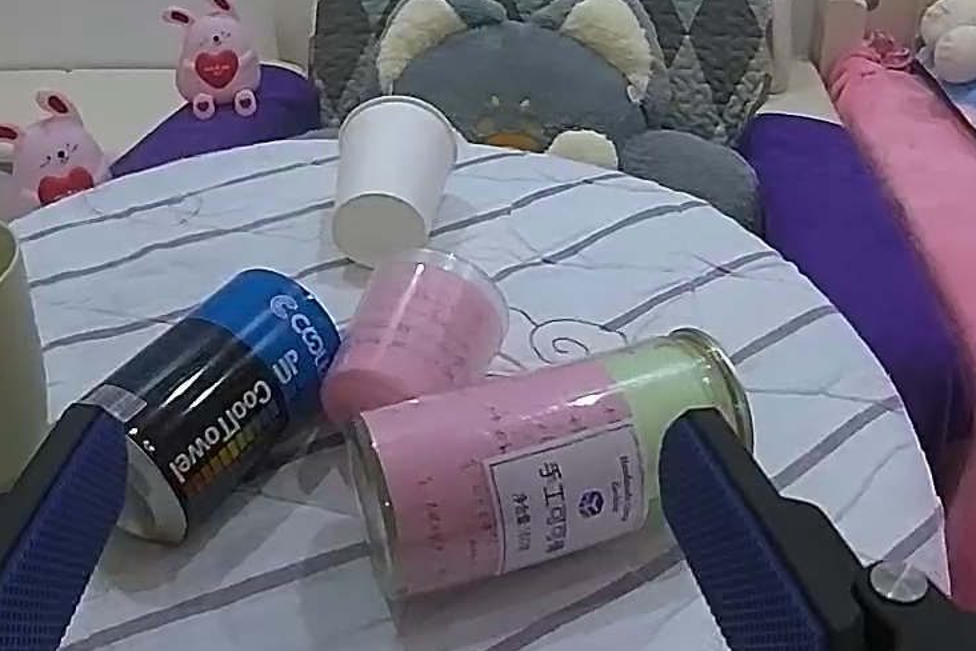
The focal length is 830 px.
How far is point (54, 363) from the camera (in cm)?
38.4
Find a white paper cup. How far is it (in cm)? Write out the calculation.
Position in the image: (399, 148)
Edge pixels: (338, 177), (444, 186)
Apparent size = √((444 − 338)² + (186 − 177)²) = 106 px
True size ≈ 5.9 cm
Distance from the camera = focal length × true size ÷ apparent size = 830 × 5.9 ÷ 106 = 46.2 cm
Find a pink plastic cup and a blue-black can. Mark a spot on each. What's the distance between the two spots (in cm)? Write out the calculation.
Pink plastic cup: pixel (428, 328), depth ≈ 31.6 cm
Blue-black can: pixel (228, 376), depth ≈ 29.8 cm
Gap in the image plane ≈ 7.6 cm
Depth gap = 31.6 − 29.8 = 1.8 cm
Distance = √(gap in the image plane² + depth gap²) = √(7.6² + 1.8²) = 7.8 cm
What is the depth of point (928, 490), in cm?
27.7
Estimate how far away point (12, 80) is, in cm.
163.5
